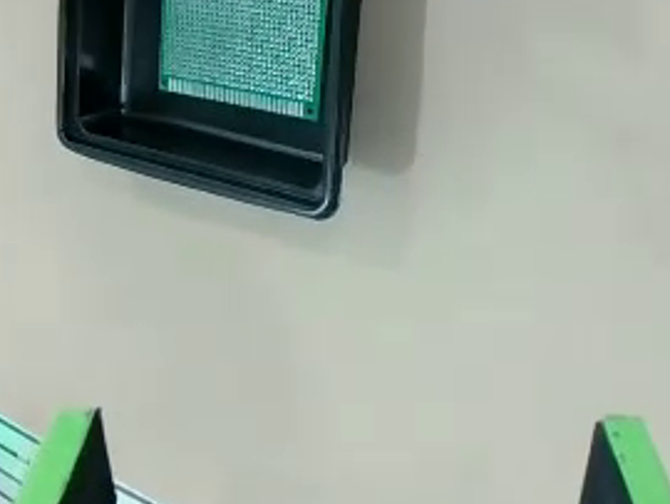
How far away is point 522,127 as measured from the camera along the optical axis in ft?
0.942

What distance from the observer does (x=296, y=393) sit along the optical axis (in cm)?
37.1

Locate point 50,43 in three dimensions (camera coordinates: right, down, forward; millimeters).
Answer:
(-135, -98, 398)

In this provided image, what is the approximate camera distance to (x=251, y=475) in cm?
39.9

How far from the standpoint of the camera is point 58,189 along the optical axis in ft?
1.382

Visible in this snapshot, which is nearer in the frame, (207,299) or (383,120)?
(383,120)

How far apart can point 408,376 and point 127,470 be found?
0.188m

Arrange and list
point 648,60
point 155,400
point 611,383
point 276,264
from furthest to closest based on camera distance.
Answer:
point 155,400, point 276,264, point 611,383, point 648,60

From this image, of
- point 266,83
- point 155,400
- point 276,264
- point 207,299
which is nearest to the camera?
point 266,83

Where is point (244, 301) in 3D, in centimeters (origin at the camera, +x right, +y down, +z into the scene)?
(-3.8, 2.1, 37.4)

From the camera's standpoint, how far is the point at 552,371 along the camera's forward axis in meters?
0.305

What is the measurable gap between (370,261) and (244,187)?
0.056 m

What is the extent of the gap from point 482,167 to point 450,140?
0.015 meters

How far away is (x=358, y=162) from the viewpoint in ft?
1.066

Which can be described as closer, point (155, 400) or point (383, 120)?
point (383, 120)

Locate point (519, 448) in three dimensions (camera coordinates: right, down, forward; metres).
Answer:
(0.068, 0.073, 0.319)

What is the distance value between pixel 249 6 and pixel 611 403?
7.85 inches

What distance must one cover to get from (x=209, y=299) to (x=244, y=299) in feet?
0.064

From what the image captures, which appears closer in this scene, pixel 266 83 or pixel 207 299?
pixel 266 83

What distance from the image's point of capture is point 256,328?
0.373 m

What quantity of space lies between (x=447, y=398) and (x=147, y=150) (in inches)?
5.95

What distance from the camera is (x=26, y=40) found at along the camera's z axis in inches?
16.02

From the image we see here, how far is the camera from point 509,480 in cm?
32.6
